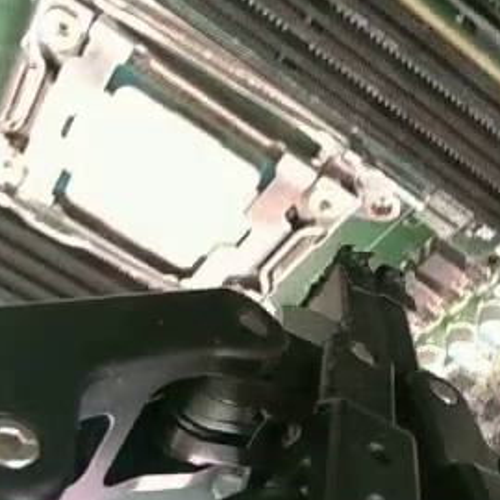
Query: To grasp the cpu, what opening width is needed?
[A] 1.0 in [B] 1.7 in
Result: [B]
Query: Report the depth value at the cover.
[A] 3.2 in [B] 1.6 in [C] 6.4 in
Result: [C]
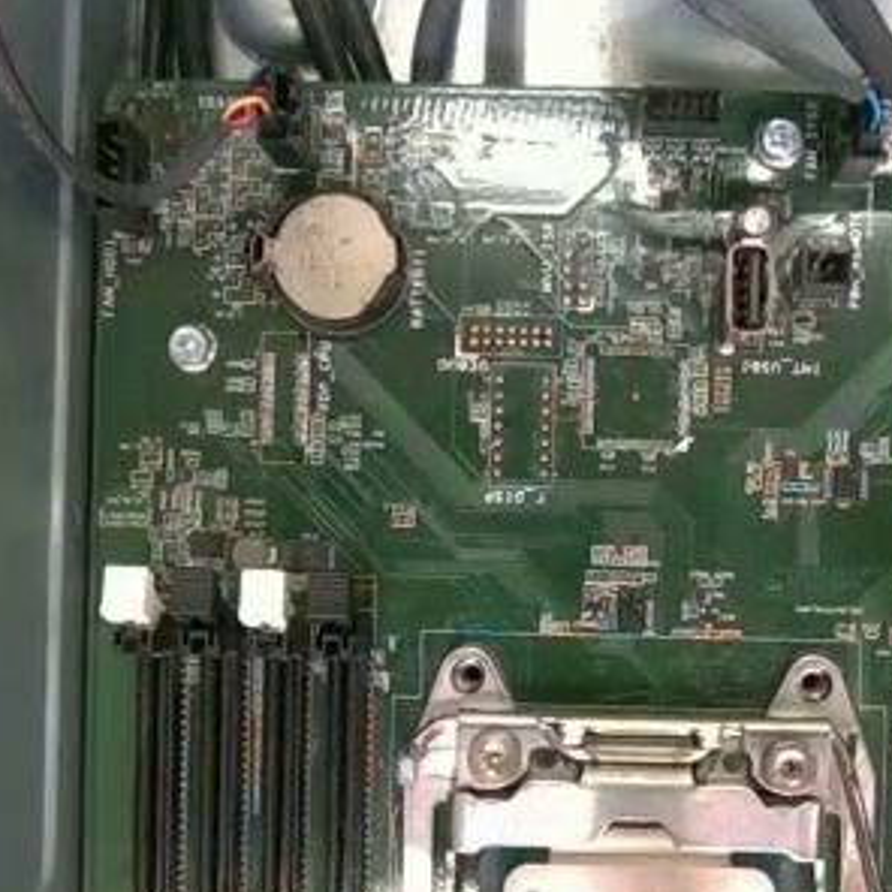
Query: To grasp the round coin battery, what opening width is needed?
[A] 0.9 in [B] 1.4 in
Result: [A]
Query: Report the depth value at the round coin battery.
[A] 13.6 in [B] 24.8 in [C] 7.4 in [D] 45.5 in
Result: [C]
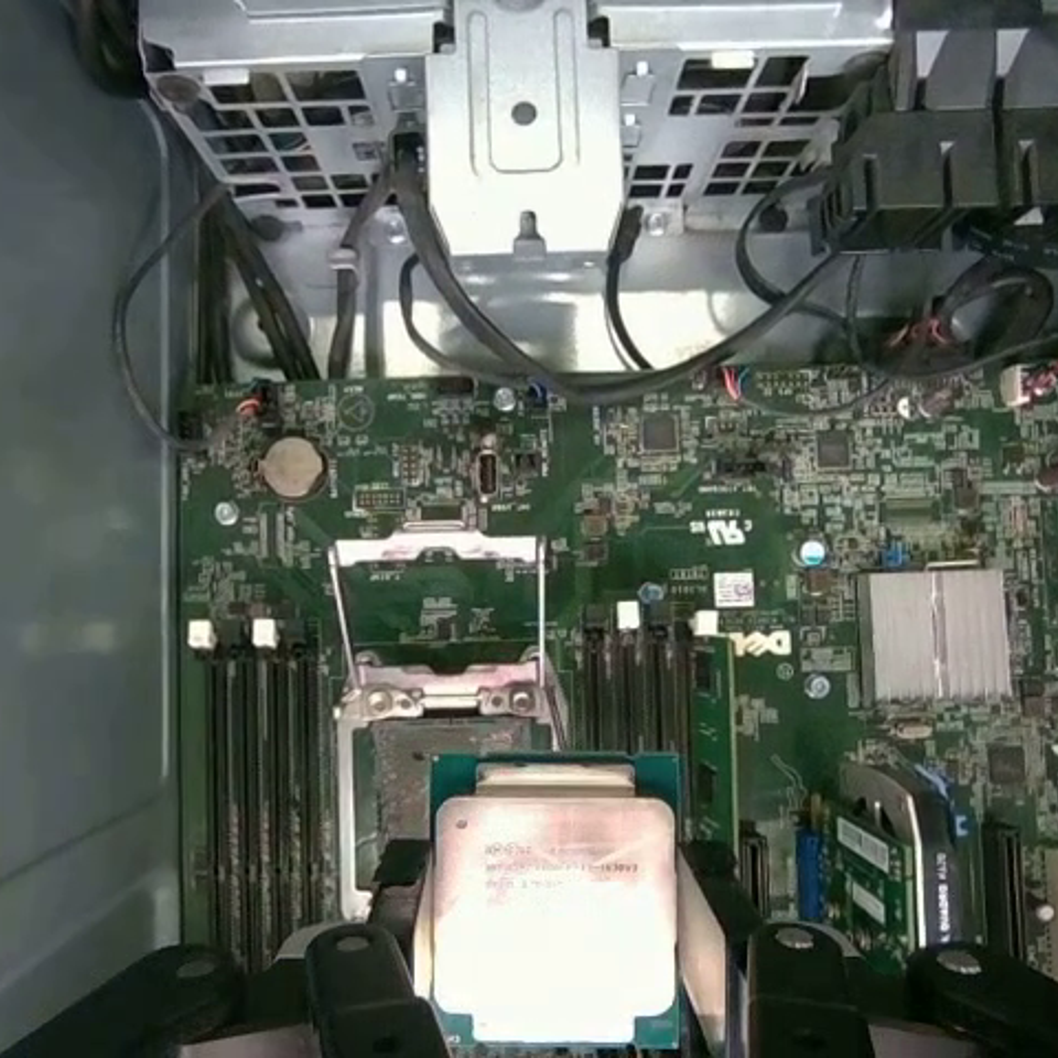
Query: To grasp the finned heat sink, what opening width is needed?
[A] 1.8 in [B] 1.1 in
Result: [A]
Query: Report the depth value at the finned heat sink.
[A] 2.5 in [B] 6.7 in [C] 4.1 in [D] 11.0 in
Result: [D]
